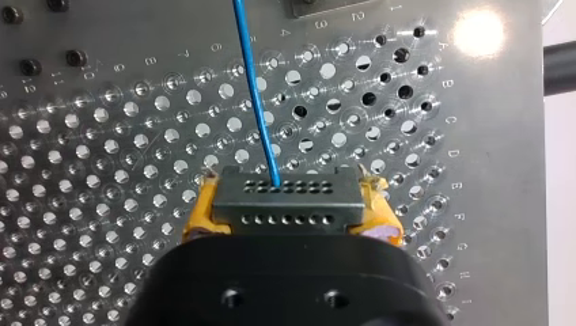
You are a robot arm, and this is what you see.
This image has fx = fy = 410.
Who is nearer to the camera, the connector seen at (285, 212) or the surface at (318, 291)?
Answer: surface at (318, 291)
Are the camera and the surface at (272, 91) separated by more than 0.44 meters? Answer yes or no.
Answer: No.
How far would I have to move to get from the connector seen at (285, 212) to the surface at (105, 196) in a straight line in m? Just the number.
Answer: 0.201
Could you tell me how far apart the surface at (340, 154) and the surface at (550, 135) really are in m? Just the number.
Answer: 0.135
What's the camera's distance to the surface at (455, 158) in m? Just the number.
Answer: 0.259
